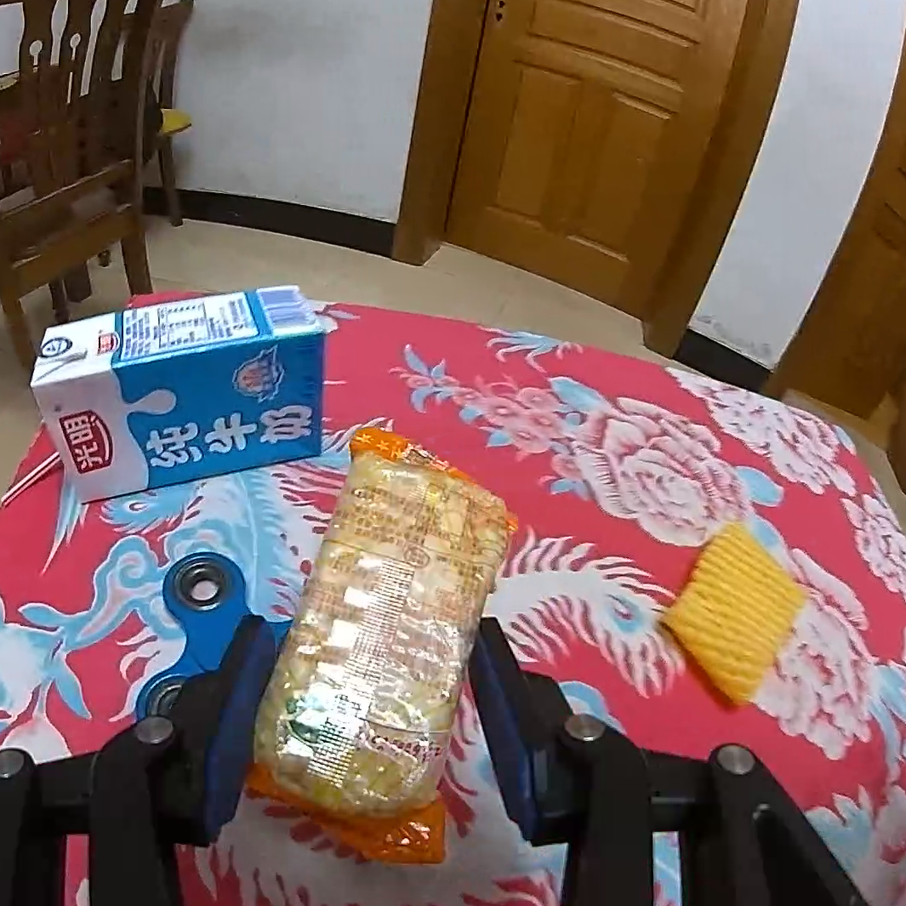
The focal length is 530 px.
Input: Which way should the gripper drift, right or left, to steer clear of the milk carton at pixel (167,391)?
A) left B) right
Output: B
Input: If the left and right halves of the photo were swapped, would the milk carton at pixel (167,391) end up in the right half?
A) yes B) no
Output: A
